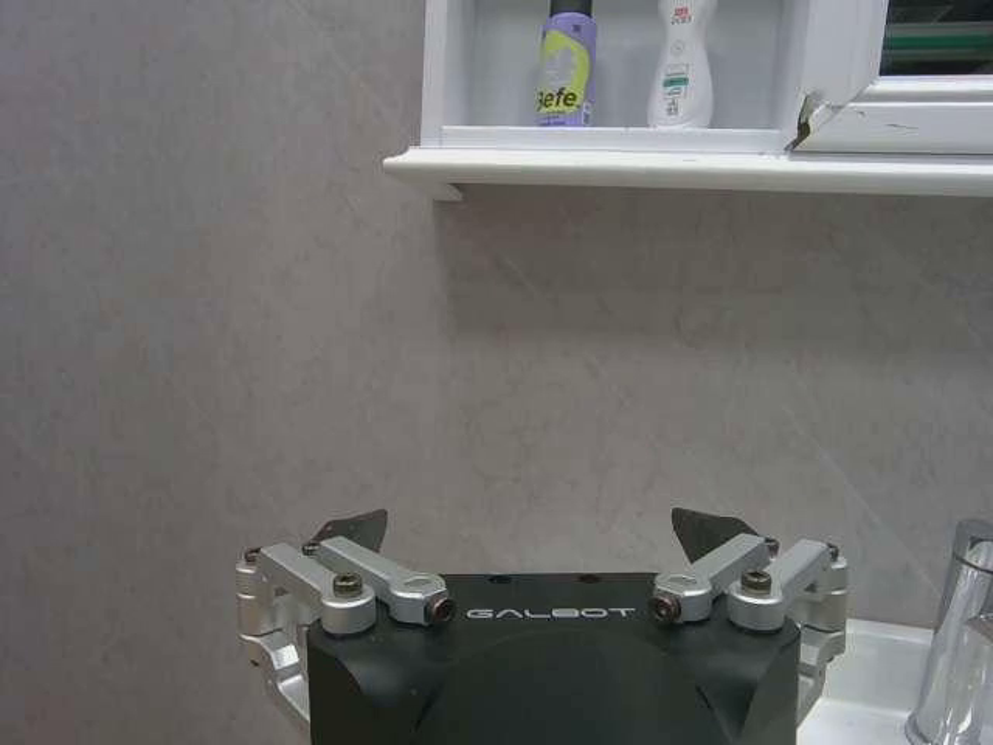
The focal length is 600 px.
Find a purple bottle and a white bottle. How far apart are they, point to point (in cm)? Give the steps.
Purple bottle: pixel (570, 30), depth ≈ 45.5 cm
White bottle: pixel (680, 101), depth ≈ 44.3 cm
Gap across the image ≈ 10.0 cm
Depth gap = 45.5 - 44.3 = 1.2 cm
Distance = √(gap across the image² + depth gap²) = √(10.0² + 1.2²) = 10.1 cm
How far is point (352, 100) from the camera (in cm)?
56.2
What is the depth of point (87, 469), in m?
0.661
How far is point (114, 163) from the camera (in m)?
0.610
